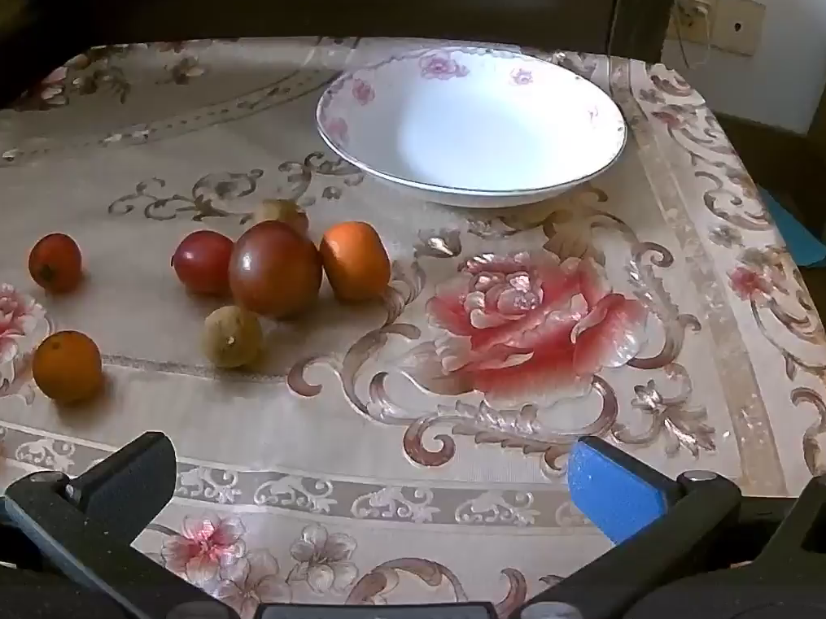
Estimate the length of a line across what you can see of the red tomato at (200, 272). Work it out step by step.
Real span ≈ 3.1 cm
Opposite edges: (198, 296), (205, 230)
Span in pixels = √((205 - 198)² + (296 - 230)²) = 66 px
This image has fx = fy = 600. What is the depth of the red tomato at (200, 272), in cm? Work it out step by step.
Distance from the camera = focal length × real span / span in pixels = 600 × 3.1 / 66 = 28.2 cm
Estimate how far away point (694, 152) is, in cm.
37.2
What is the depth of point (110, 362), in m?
0.255
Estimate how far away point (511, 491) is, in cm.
20.8
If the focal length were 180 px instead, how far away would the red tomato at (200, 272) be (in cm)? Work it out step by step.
Distance from the camera = focal length × real span / span in pixels = 180 × 3.1 / 66 = 8.5 cm
